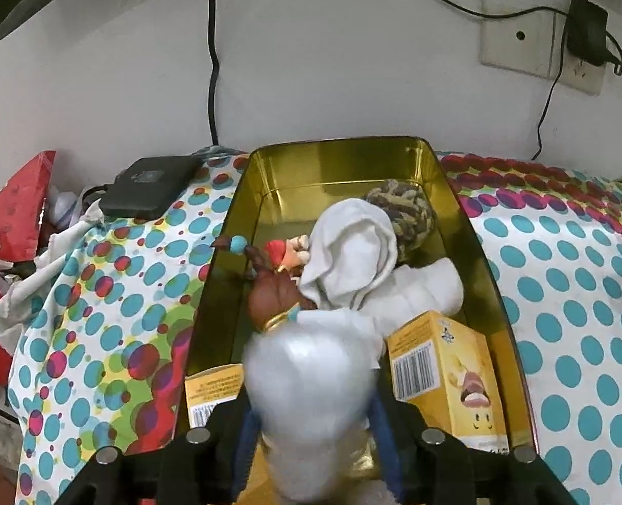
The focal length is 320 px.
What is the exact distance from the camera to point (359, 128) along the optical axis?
33.2 cm

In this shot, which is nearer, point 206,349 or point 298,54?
point 206,349

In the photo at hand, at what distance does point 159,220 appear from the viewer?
298 mm

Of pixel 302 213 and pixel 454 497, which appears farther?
pixel 302 213

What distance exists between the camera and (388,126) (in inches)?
12.77

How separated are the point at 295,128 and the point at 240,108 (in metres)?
0.069

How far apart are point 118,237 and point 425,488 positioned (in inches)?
13.05

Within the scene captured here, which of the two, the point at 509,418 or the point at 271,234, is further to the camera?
the point at 271,234

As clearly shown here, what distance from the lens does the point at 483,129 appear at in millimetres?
301

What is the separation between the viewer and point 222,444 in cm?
6.9

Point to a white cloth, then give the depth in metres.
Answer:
(353, 255), 0.156 metres

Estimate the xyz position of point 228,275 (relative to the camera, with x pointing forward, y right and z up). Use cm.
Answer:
(19.3, -5.2, -1.4)

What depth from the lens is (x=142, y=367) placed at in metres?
0.190

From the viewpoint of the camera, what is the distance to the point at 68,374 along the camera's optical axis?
190mm

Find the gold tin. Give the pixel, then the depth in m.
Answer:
(339,157), 0.268 m

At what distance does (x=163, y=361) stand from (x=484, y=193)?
1.030 feet

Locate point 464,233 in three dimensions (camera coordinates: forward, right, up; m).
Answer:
(0.174, 0.093, 0.014)

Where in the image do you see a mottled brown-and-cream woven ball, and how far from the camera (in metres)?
(409, 209), 0.191 metres

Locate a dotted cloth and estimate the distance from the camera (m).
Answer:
[115, 307], 0.232 m

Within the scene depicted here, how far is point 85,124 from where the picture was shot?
0.333 meters
